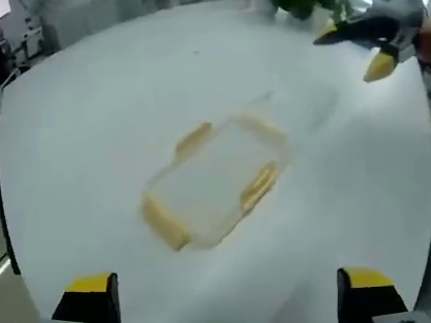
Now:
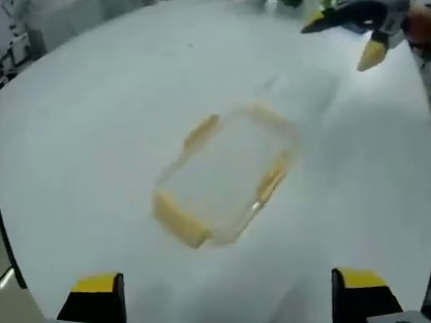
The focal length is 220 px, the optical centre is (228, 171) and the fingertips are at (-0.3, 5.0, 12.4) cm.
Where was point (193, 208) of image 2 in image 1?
[179, 212]
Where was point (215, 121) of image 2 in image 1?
[208, 129]
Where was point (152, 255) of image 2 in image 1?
[138, 255]
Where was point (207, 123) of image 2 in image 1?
[199, 130]
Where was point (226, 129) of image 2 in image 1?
[220, 137]
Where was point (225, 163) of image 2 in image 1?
[214, 170]
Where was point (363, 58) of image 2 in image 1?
[369, 70]
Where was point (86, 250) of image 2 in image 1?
[79, 247]
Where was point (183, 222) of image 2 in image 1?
[168, 225]
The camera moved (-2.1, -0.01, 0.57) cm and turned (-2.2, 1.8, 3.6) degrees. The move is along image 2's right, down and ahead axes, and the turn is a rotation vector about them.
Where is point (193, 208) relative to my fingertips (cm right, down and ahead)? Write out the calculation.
In image 1: (179, 212)
Lens distortion: small
With the camera's turn undone = (179, 212) rotated by (2.2, -1.8, -3.6) degrees = (174, 207)
Shift in x = 174 − 193 = -19 px
Pixels from centre = 174 − 228 = -54 px
Depth = (focal length × move right − pixels from centre × move ahead) / shift = (220 × (-2.1) − (-54) × 0.57) / (-19) = (-462 − (-30.78)) / (-19) = -431.22 / (-19) = 22.7 cm
Right of the camera = (x − centre x) × depth / focal length = (193 − 228) × 22.7 / 220 = -3.6 cm
Down from the camera = (y − centre y) × depth / focal length = (208 − 171) × 22.7 / 220 = 3.8 cm
From the fingertips = (right, down, depth) − fingertips = (-3.6, 3.8, 22.7) − (-0.3, 5.0, 12.4) = (-3.3, -1.2, 10.3) cm
If I closed now, would that point be between the fingertips? no
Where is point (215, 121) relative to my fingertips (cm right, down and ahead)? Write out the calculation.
In image 1: (208, 129)
Lens distortion: small
With the camera's turn undone = (208, 129) rotated by (2.2, -1.8, -3.6) degrees = (198, 122)
Shift in x = 198 − 215 = -17 px
Pixels from centre = 198 − 228 = -30 px
Depth = (focal length × move right − pixels from centre × move ahead) / shift = (220 × (-2.1) − (-30) × 0.57) / (-17) = (-462 − (-17.1)) / (-17) = -444.9 / (-17) = 26.2 cm
Right of the camera ≈ -1.6 cm
Down from the camera ≈ -6.2 cm
From the fingertips = (right, down, depth) − fingertips = (-1.6, -6.2, 26.2) − (-0.3, 5.0, 12.4) = (-1.3, -11.2, 13.8) cm
If I closed now, would that point be between the fingertips? no
